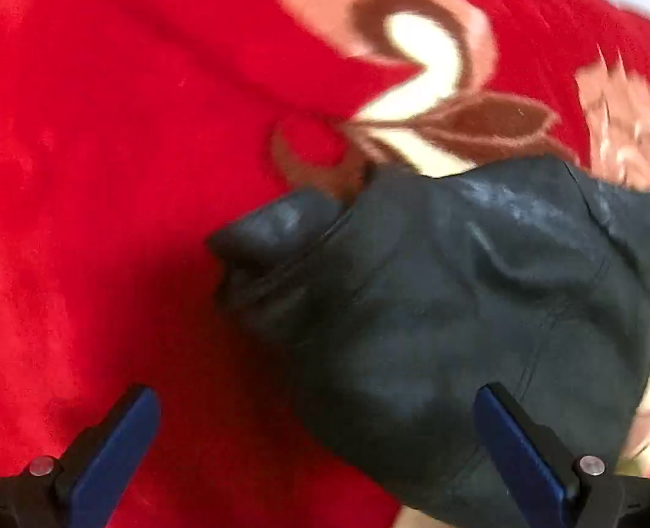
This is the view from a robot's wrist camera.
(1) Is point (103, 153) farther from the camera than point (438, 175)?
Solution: No.
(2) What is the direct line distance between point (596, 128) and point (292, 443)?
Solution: Approximately 0.376 m.
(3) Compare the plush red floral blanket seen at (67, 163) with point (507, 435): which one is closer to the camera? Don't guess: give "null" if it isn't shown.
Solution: Point (507, 435).
